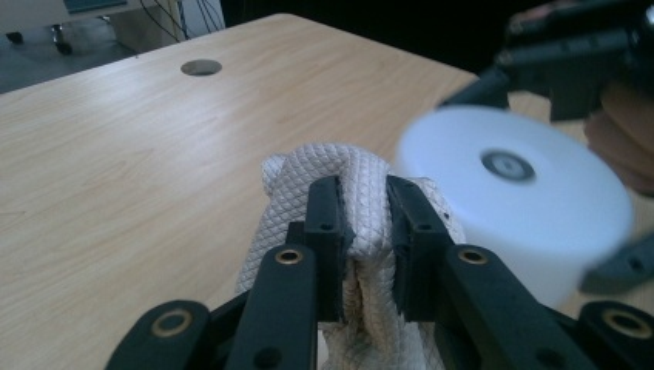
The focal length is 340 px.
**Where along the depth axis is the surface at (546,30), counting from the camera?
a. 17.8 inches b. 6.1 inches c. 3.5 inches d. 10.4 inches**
b

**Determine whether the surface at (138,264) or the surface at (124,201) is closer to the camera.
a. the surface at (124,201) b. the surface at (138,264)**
b

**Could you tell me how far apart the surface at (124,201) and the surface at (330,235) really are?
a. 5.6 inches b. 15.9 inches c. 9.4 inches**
c

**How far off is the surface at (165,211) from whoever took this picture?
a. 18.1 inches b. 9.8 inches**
b

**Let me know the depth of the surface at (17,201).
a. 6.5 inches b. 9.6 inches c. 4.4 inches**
b

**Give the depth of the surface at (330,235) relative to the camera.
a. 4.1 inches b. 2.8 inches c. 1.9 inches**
b

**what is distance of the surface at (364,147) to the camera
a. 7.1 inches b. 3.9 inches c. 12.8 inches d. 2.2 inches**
c

